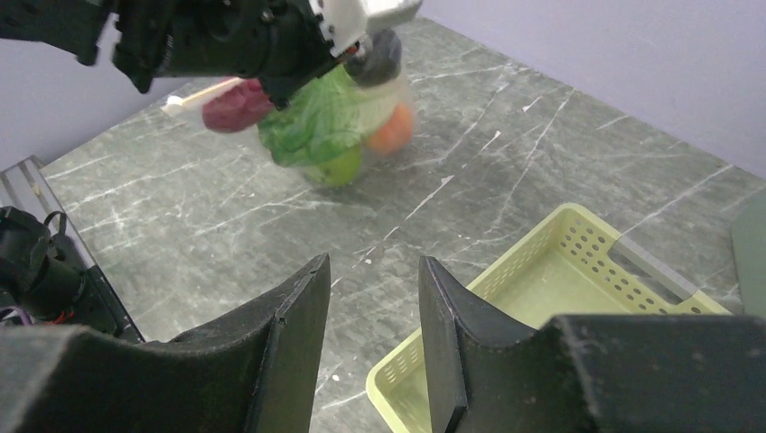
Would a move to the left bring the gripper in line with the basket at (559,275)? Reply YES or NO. NO
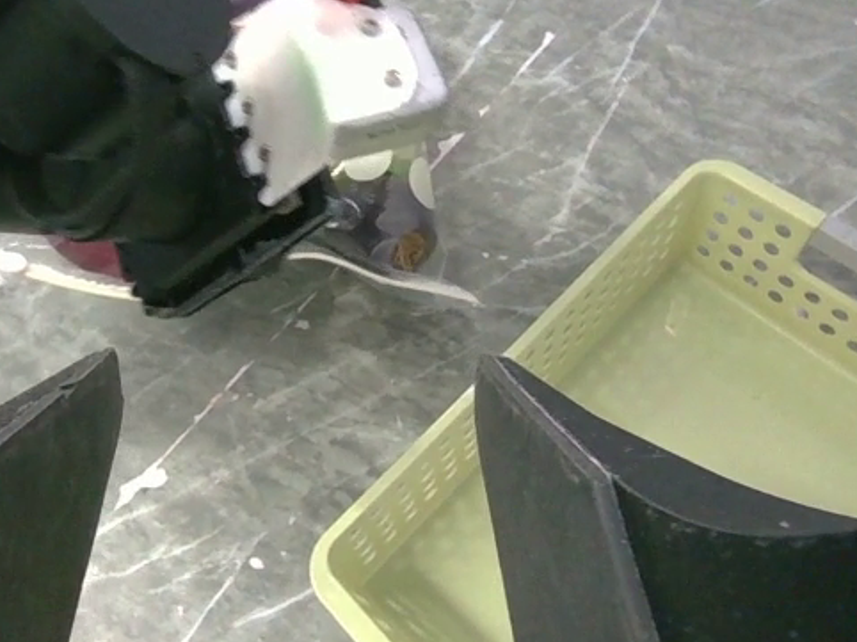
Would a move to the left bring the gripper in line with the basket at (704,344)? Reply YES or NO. NO
